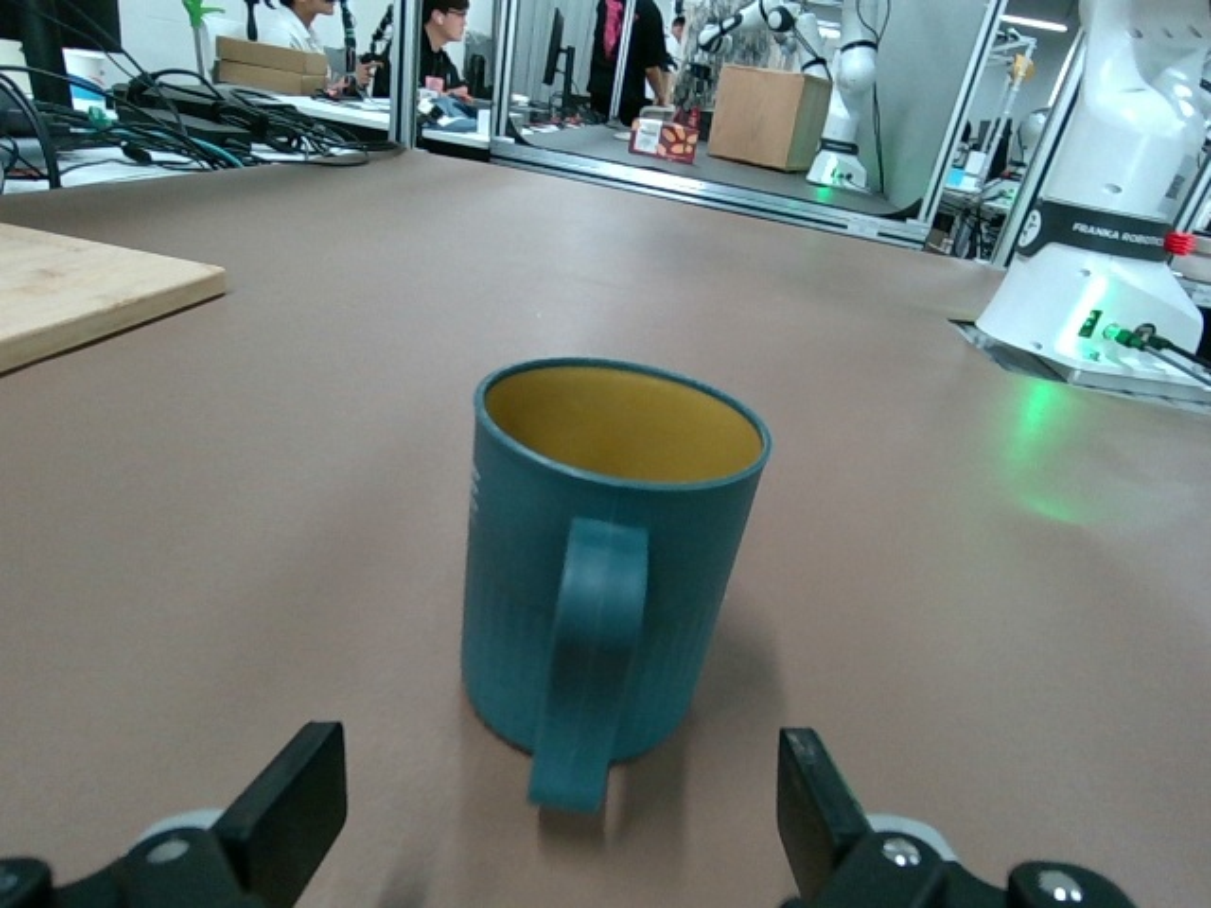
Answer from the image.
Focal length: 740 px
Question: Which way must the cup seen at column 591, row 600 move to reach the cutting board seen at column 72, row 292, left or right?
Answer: left

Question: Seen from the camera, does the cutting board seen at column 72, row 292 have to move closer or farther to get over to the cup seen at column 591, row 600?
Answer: closer

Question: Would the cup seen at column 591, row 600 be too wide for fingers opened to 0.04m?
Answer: Yes.

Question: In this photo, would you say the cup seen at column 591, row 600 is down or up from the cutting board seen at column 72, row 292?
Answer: down

